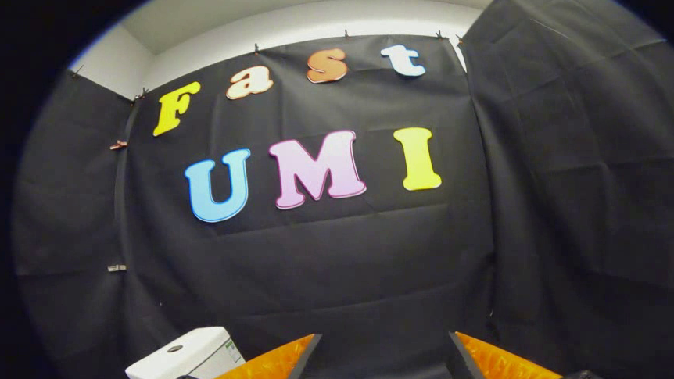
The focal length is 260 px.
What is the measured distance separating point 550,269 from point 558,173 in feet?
1.290

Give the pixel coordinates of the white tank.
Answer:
(180, 359)

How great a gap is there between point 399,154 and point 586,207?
2.417ft

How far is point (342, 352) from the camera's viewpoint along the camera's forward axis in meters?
0.814

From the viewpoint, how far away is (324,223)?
36.66 inches

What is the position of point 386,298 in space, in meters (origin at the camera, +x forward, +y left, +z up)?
(0.856, -0.175, -0.460)

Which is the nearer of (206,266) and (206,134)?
(206,266)

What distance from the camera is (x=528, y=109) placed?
0.749 meters

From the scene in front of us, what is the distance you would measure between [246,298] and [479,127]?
132.1 centimetres

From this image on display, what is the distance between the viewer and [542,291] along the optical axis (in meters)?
0.635

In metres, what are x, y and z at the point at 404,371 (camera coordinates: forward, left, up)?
(0.786, -0.250, -0.869)

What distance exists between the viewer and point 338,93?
1138 millimetres

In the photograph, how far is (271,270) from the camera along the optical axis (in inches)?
35.32

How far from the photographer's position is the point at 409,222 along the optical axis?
0.924m

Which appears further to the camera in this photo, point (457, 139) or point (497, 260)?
point (457, 139)

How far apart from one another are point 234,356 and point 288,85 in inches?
49.49

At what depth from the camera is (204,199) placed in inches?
39.43
